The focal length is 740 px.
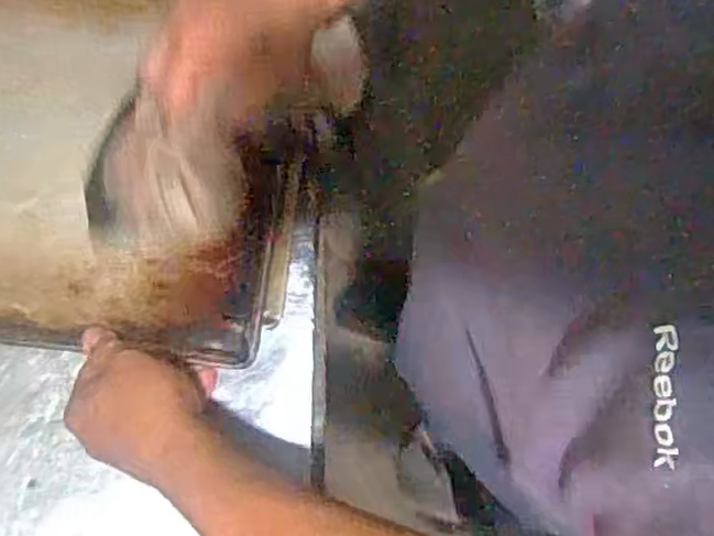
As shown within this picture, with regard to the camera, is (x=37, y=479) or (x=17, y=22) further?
(x=17, y=22)

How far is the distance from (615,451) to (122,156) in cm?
39.6

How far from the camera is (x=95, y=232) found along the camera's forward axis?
52.8 cm

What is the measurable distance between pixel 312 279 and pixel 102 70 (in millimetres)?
225

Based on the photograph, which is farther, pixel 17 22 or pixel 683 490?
pixel 17 22

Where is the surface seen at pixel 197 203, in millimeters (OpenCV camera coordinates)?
(-108, -44, 500)

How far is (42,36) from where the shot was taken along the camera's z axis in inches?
22.34

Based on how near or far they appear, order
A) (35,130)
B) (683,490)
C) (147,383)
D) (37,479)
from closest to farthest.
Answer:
1. (683,490)
2. (147,383)
3. (37,479)
4. (35,130)

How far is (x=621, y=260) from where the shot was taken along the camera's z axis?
0.26 m

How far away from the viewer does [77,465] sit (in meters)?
0.50

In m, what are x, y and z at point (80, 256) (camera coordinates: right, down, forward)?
(-0.197, -0.008, 0.524)

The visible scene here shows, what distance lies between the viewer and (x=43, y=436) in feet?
1.66

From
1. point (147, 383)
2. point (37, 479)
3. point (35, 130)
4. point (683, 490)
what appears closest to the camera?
point (683, 490)

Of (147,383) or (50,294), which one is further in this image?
(50,294)

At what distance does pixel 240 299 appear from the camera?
0.52 meters

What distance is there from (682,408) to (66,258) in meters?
0.44

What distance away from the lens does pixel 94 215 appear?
528 millimetres

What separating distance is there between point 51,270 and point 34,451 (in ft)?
0.41

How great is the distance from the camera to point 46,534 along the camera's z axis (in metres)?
0.49

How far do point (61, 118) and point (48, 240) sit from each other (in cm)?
9.6

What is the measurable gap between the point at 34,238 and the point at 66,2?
0.631 feet

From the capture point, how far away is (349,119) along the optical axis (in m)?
0.54

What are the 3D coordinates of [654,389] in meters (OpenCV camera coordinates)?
(0.087, 0.036, 0.220)
